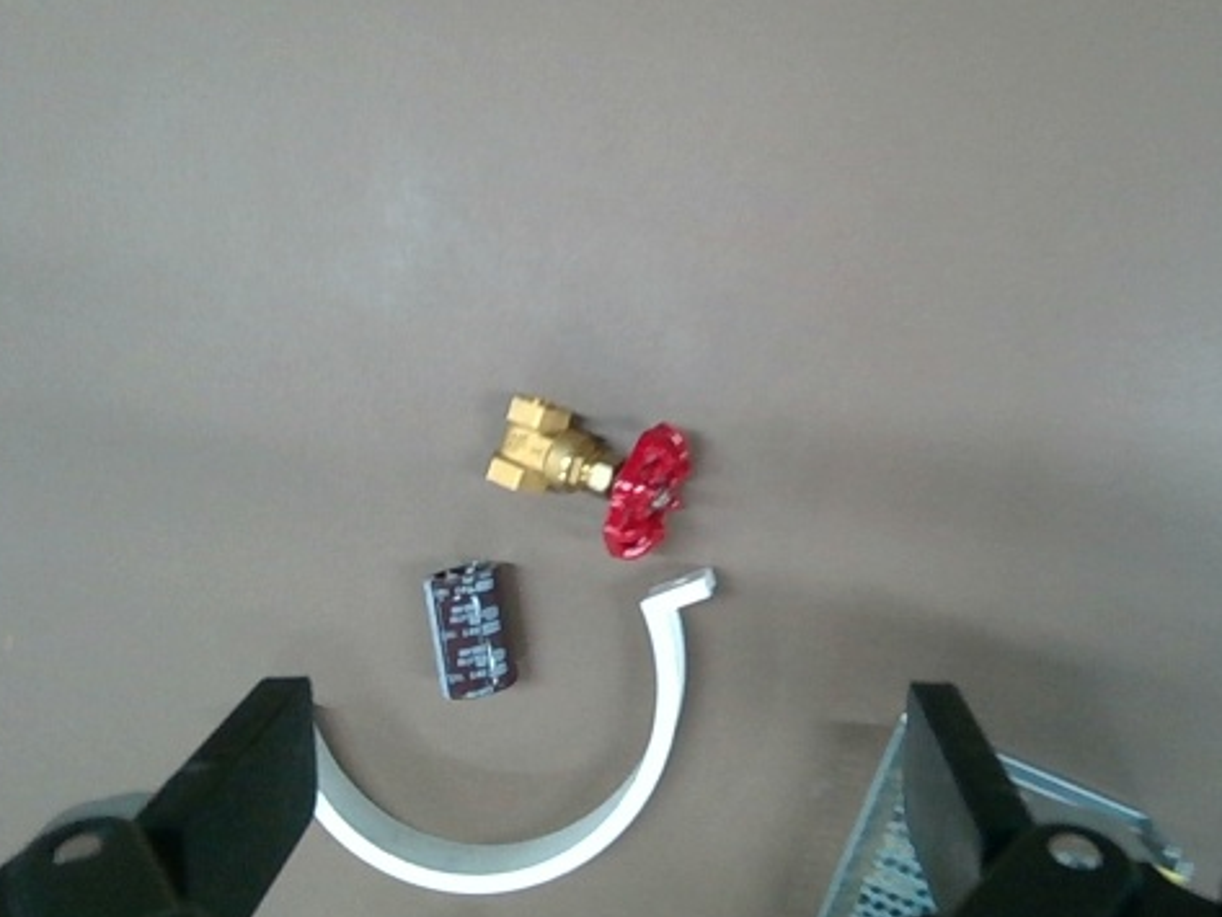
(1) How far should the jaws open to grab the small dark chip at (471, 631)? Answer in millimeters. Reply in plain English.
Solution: Edge to edge, the small dark chip at (471, 631) spans 29 millimeters.
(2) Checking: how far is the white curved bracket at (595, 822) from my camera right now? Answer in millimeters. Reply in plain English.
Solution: The distance between the lens and the white curved bracket at (595, 822) is 385 millimeters.
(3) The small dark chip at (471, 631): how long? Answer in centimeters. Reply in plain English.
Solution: The object referred to as the small dark chip at (471, 631) is roughly 5.0 centimeters long.
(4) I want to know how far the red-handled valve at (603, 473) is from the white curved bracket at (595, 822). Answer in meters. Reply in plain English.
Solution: The 3D distance between the red-handled valve at (603, 473) and the white curved bracket at (595, 822) comes to 0.137 meters.
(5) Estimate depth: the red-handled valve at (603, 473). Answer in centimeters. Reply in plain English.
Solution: The distance between the lens and the red-handled valve at (603, 473) is 37.3 centimeters.
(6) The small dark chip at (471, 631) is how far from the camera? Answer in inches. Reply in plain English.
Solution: The range from the camera to the small dark chip at (471, 631) is 14.9 inches.
